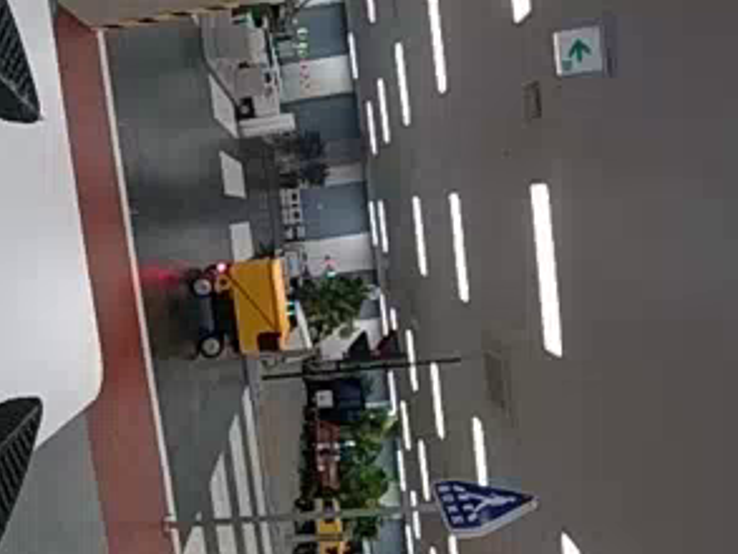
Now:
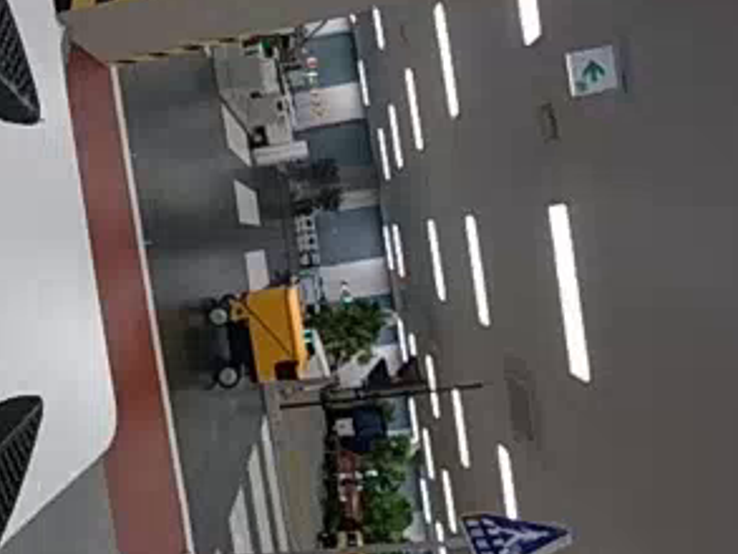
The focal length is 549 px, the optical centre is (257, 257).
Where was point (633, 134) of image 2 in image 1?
[615, 115]
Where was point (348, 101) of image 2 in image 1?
[337, 74]
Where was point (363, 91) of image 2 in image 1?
[353, 64]
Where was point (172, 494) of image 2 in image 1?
[154, 459]
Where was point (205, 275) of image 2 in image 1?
[189, 246]
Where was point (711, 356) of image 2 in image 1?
[676, 332]
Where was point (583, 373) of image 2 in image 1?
[556, 349]
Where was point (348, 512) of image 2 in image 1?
[326, 481]
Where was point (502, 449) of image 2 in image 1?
[477, 421]
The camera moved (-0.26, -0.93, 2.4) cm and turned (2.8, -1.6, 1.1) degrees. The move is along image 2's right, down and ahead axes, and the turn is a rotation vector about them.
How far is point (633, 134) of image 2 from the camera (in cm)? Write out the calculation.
Match in image 1: (615, 115)
Lens distortion: small
Without the rotation = (615, 115) rotated by (-2.8, 1.6, -1.1) degrees = (630, 134)
Parallax in x = 630 - 633 = -3 px, too small to triangulate
Depth ~ 282.4 cm
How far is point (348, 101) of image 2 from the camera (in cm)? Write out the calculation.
Match in image 1: (337, 74)
Lens distortion: small
Without the rotation = (337, 74) rotated by (-2.8, 1.6, -1.1) degrees = (348, 101)
Parallax in x = 348 - 348 = 0 px, too small to triangulate
Depth ~ 1105.9 cm
